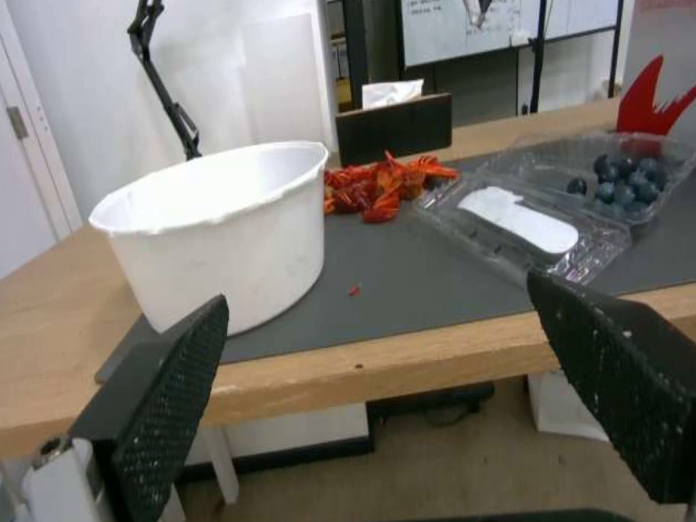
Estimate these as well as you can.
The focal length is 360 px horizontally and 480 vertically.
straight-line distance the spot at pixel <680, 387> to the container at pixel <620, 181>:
39 cm
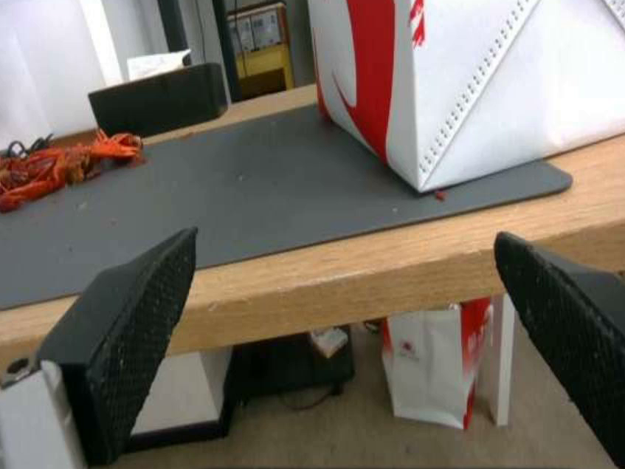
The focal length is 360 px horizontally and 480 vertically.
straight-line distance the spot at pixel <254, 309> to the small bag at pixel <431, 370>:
90 cm
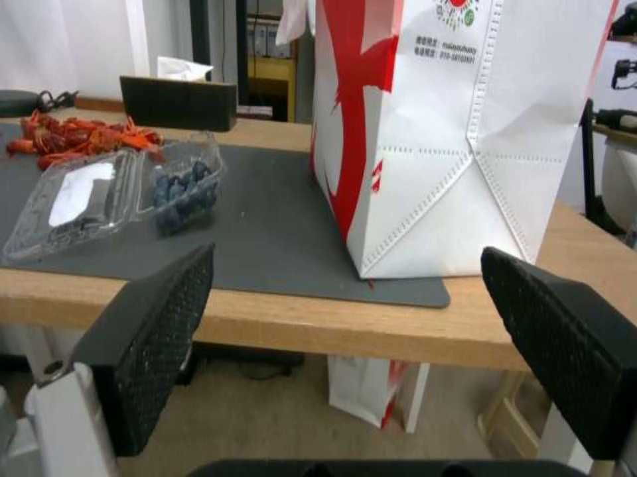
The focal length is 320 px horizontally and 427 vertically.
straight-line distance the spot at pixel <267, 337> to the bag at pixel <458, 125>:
21 cm
